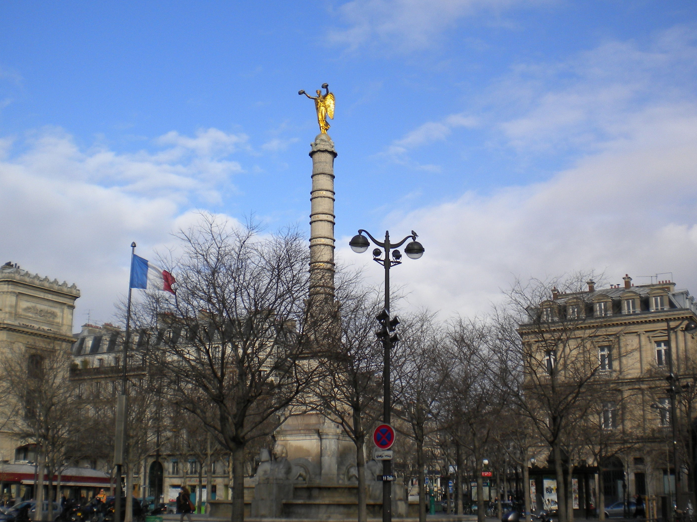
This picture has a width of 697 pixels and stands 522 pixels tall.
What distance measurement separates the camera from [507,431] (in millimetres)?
40547

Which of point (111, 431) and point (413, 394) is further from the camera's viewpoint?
point (111, 431)

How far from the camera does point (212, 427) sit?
18.7 meters

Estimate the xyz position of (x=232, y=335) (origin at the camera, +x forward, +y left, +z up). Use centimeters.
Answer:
(2015, 299, -192)

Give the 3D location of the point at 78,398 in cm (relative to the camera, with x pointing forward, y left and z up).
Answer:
(4599, 1586, -812)

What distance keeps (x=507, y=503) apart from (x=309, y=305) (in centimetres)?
4119

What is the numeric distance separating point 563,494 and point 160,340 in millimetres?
12924

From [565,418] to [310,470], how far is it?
35.8 feet

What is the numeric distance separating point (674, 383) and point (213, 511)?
804 inches

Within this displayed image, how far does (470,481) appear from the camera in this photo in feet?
248

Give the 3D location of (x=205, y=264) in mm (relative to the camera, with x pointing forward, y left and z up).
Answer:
(21780, 3966, -112)

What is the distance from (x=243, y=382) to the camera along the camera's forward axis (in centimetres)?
1945

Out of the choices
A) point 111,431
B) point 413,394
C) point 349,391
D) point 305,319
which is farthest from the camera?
point 111,431

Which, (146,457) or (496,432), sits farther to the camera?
(146,457)

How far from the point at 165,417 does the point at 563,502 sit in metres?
30.0

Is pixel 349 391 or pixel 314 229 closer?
pixel 349 391

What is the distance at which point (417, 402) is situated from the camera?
1140 inches

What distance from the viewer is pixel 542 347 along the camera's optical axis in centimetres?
2648

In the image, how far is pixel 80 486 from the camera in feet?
199

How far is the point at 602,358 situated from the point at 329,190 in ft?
90.2

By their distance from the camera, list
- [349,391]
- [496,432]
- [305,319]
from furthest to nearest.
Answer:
[496,432]
[349,391]
[305,319]

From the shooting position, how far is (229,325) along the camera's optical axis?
67.1 ft

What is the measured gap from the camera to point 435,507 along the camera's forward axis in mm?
64181
